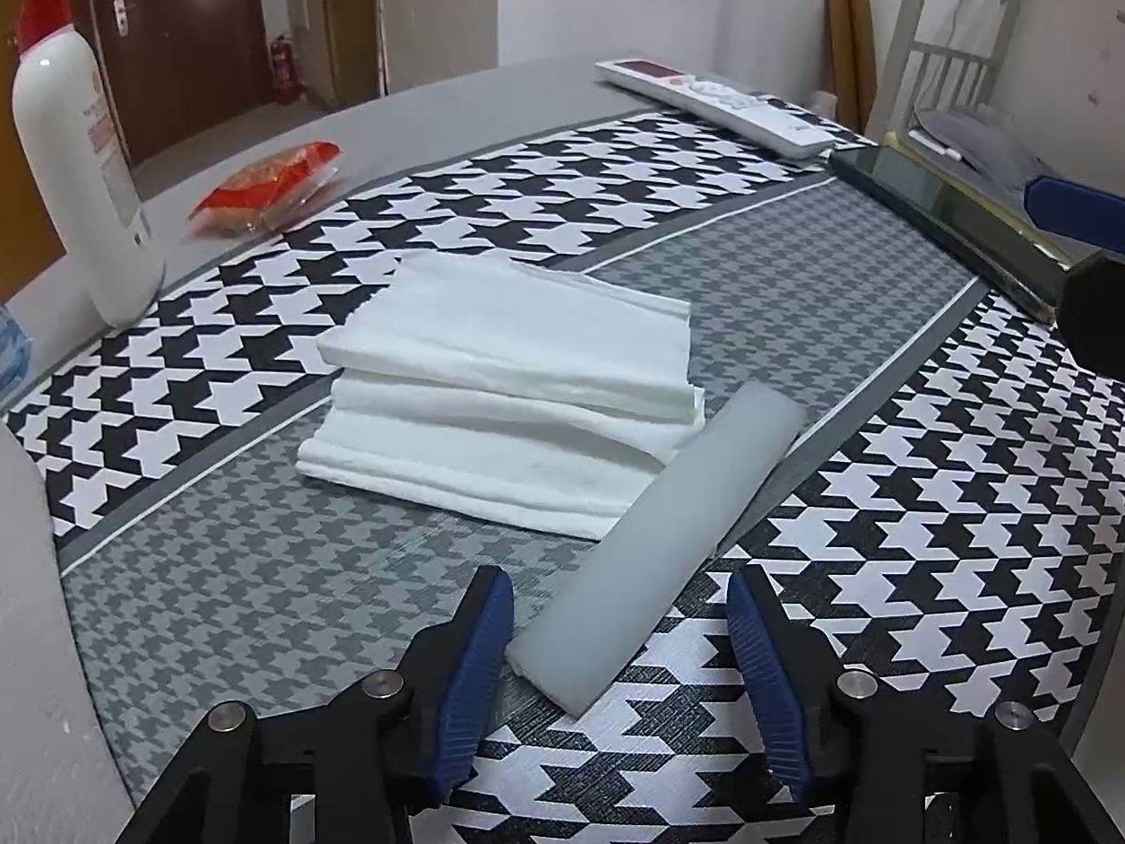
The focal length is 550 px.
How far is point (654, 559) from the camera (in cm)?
12.6
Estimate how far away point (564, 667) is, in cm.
10.9
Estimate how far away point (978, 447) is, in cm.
16.8
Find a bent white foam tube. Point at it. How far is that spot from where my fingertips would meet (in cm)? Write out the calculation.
Where the fingertips would meet: pixel (617, 578), depth ≈ 13.1 cm
Bent white foam tube: pixel (601, 618), depth ≈ 11.6 cm
Forward = object depth − fingertip depth = 11.6 − 13.1 = -1.5 cm
Right of the fingertips ≈ -0.3 cm
Down from the fingertips ≈ 0.5 cm
Distance = √(forward² + right² + down²) = √((-1.5)² + (-0.3)² + 0.5²) = 1.6 cm
